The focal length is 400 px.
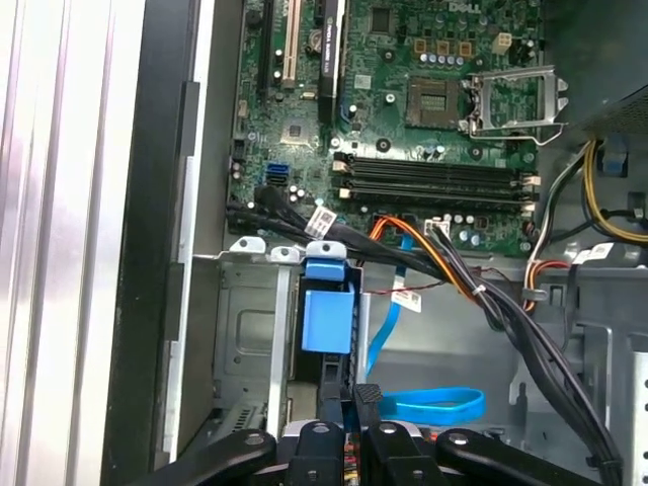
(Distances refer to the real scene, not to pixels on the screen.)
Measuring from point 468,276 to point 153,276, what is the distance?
193 mm

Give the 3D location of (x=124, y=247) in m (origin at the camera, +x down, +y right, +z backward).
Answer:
(0.000, -0.078, -0.159)

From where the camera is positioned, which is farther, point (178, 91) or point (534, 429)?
point (534, 429)

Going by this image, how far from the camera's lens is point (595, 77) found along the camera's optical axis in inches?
10.61

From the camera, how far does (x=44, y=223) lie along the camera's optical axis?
13.19 inches

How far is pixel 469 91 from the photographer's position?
32.4 cm

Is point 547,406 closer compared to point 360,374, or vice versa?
point 360,374

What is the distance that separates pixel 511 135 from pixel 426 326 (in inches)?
6.60

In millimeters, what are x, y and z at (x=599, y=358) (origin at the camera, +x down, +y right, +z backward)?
(68, 170, -243)

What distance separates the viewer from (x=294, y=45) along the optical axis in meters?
0.313

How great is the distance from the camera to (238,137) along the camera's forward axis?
12.58 inches

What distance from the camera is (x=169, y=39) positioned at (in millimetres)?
163

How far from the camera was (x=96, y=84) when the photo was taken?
1.123 ft

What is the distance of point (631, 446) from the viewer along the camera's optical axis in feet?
0.559

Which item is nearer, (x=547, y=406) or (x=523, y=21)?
(x=547, y=406)

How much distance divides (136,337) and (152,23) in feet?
0.418

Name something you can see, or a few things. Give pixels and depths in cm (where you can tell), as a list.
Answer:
- disk [329, 319]: 17.4 cm
- looped blue data cable [430, 405]

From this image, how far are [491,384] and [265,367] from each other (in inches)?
7.35
